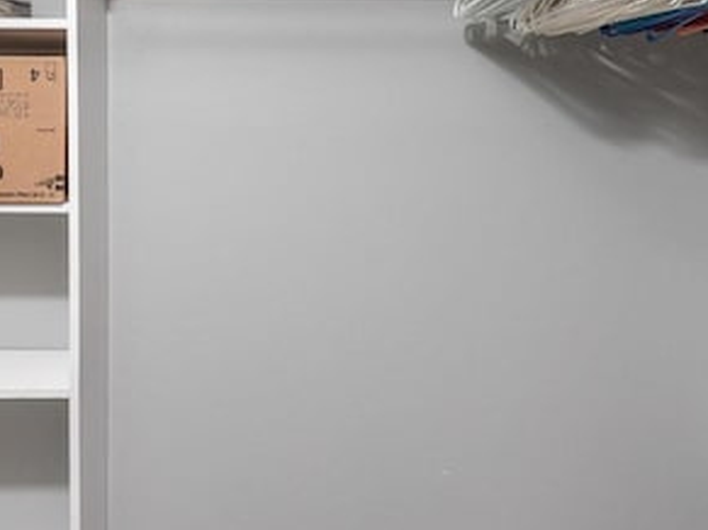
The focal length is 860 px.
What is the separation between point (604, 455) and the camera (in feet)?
7.83

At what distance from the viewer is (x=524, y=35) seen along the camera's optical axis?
2.22m

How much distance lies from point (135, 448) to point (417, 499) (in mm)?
734

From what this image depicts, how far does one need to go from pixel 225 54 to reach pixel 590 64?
93 cm

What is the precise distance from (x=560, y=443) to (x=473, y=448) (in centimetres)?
22

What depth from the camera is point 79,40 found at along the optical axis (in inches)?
68.0

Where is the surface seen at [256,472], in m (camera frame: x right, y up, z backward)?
(-0.26, -0.53, -2.26)

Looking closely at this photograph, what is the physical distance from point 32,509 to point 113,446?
0.87 ft

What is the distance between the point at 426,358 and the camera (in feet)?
7.54

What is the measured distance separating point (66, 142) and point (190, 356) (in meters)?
0.71

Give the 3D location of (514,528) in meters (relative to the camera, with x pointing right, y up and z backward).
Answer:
(0.39, -0.66, -2.37)

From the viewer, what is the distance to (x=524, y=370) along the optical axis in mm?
2336

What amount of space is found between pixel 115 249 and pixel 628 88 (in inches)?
53.8

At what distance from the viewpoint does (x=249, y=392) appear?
7.33ft

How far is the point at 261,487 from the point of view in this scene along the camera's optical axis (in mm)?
2265

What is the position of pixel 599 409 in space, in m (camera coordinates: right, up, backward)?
(0.61, -0.36, -2.37)

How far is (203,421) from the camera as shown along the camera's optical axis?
2.23 metres

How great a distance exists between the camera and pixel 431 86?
2223mm
